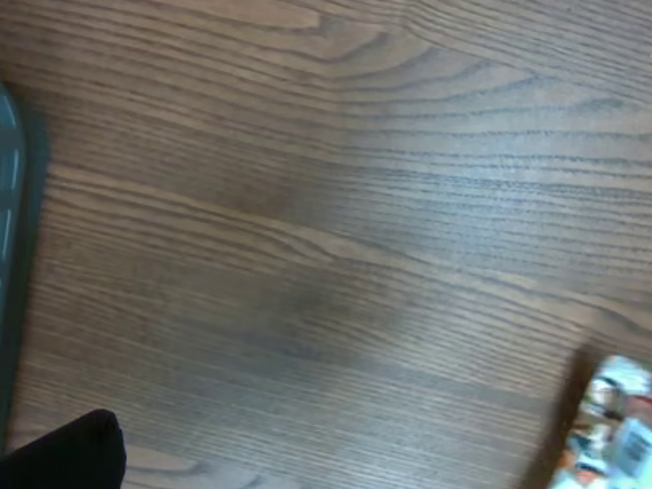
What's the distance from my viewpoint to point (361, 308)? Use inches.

roughly 13 inches

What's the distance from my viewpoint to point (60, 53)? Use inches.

roughly 13 inches

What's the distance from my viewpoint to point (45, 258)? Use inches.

roughly 13 inches

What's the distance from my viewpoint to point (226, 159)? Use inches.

roughly 13 inches

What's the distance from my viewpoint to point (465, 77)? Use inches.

roughly 12 inches

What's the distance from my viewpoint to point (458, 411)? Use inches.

roughly 13 inches

